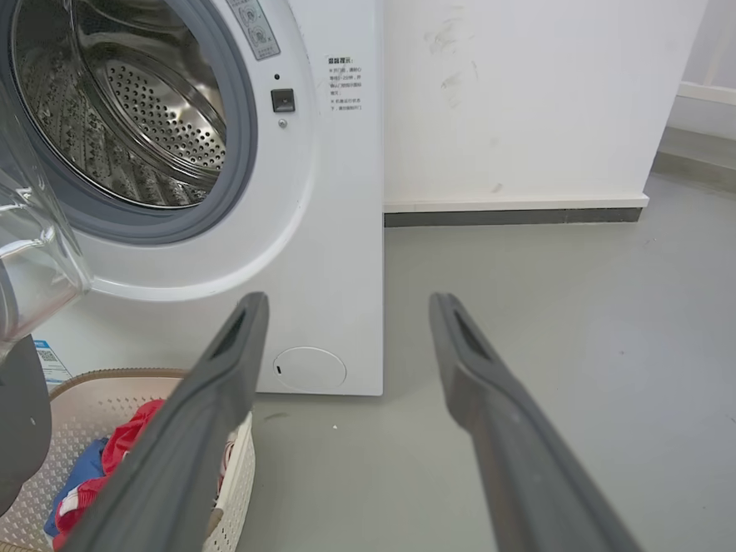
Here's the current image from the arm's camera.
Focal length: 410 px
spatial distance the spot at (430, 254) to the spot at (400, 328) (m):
0.278
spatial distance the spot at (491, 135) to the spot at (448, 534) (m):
0.849
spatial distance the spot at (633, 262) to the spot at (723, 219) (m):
0.387
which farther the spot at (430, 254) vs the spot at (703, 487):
spot at (430, 254)
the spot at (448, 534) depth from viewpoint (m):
0.530
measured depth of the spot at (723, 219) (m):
1.140
